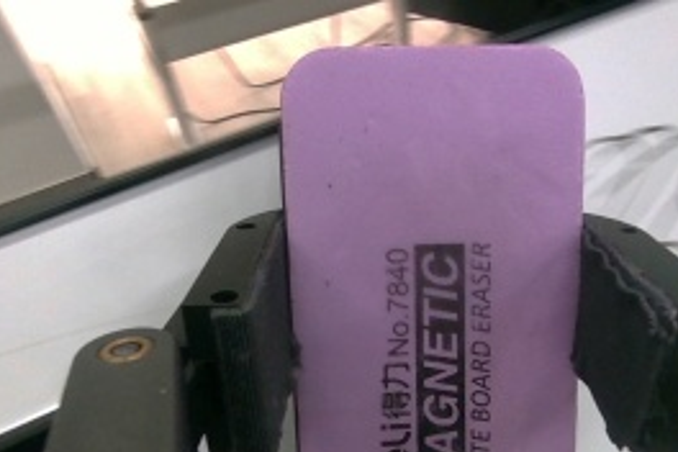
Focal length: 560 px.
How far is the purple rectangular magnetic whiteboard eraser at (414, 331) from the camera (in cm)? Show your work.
Real span ≈ 5.2 cm
Edge pixels: (296, 331), (571, 331)
Span in the image = 571 - 296 = 275 px
Depth = focal length * real span / span in the image = 560 * 5.2 / 275 = 10.6 cm
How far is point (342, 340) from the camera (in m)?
0.105
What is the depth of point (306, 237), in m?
0.101
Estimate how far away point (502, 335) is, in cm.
10.5
